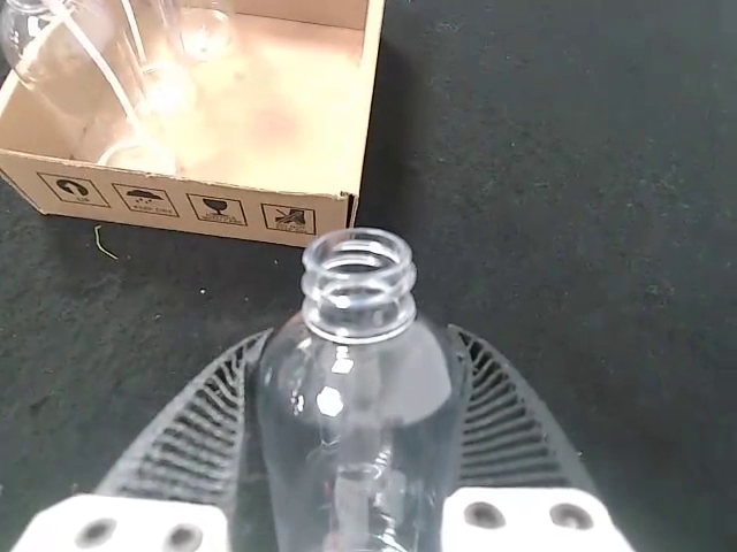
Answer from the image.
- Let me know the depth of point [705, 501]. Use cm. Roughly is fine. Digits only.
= 21
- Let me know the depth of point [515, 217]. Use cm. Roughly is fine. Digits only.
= 27
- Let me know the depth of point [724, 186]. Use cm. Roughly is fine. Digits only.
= 28
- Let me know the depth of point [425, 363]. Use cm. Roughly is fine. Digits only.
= 11
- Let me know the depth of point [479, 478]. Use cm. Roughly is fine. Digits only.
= 9
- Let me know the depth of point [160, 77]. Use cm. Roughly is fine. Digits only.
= 29
